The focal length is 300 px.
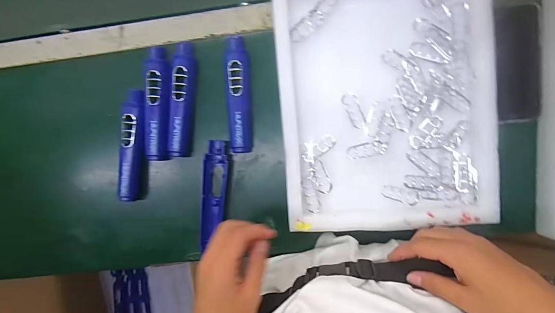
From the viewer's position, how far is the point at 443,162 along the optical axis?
412 mm

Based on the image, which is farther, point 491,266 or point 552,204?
point 552,204

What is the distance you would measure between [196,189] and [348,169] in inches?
9.53

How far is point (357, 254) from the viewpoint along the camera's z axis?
0.367 meters

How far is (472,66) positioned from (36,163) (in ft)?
3.652

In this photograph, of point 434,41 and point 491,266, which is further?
point 434,41

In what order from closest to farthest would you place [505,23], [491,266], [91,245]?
[491,266] < [505,23] < [91,245]

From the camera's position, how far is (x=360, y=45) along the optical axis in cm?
42.7

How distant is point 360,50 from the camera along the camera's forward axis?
42.7 centimetres

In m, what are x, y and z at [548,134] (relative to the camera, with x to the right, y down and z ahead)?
(0.374, -0.030, 0.400)

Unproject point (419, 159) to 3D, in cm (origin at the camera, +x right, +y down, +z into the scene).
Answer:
(20.3, 0.5, 41.8)

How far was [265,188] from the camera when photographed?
46.9cm

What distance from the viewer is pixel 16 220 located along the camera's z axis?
2.891ft

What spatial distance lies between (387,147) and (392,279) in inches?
7.20

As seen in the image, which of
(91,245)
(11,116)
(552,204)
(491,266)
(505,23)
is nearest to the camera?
(491,266)

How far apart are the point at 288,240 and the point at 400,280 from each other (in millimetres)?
186

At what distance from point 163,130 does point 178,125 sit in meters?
0.029

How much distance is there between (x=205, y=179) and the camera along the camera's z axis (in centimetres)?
46.5

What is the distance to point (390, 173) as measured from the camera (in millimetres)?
423

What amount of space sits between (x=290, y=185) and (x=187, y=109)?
0.198m

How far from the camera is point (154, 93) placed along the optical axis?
1.513ft

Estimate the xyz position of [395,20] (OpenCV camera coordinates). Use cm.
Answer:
(16.4, -18.8, 41.7)

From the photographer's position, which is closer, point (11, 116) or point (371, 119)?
point (371, 119)
